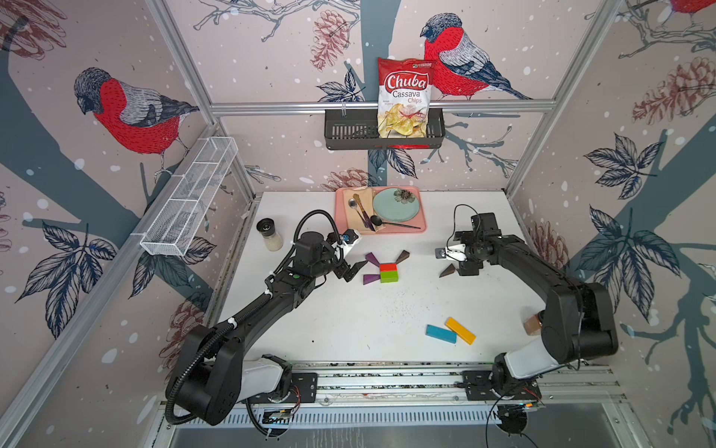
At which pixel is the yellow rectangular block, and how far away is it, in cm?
(459, 330), 84.6 cm
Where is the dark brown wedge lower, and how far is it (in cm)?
(404, 254), 99.1 cm
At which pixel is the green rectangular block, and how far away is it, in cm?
(385, 275), 94.1 cm
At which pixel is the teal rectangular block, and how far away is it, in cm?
(434, 331), 84.3 cm
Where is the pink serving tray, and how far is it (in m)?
(417, 223), 1.119 m
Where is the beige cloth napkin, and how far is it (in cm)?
(356, 225), 110.4 cm
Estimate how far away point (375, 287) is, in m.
0.944
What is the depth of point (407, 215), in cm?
112.1
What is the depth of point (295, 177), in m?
1.217
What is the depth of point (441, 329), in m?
0.847
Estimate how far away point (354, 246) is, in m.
0.723
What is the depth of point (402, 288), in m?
0.941
